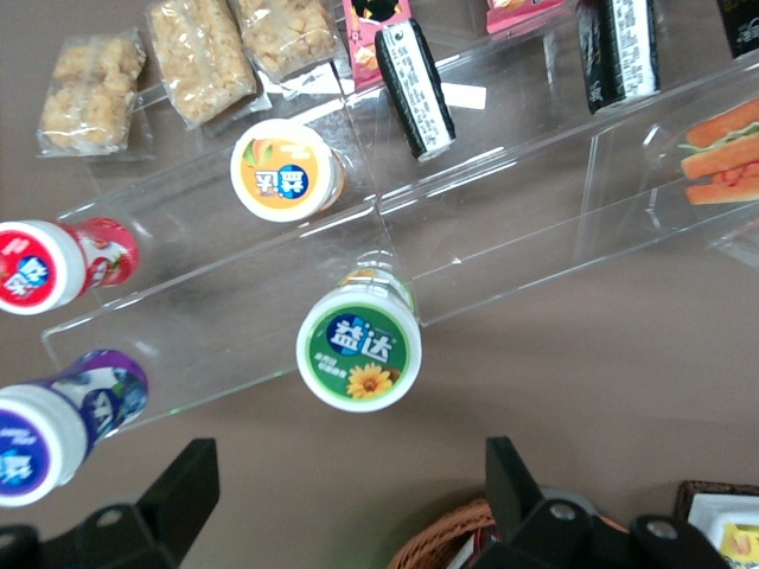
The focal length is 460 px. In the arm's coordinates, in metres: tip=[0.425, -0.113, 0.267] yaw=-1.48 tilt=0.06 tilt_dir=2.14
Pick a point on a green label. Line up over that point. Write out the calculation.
Green label: pixel (357, 344)
Where the gripper would land: (368, 390)
Offset right in the image: about -0.004 m
Offset up in the image: about 0.021 m
Image right, in the arm's axes = (cos(yaw), sin(yaw)) = (cos(-1.48), sin(-1.48)) = (0.091, -0.996)
Image up, in the arm's axes = (-sin(yaw), cos(yaw)) = (0.996, 0.091)
Move = offset right * image right + offset up * image up = -0.004 * (0.091, -0.996) + 0.021 * (0.996, 0.091) = (0.021, 0.006) m
Target = tip + move = (0.425, -0.113) + (0.021, 0.006) = (0.446, -0.107) m
Distance to move = sqrt(0.021^2 + 0.006^2) = 0.022 m
Lined up already (within 0.02 m)? 0.022 >= 0.02, so no
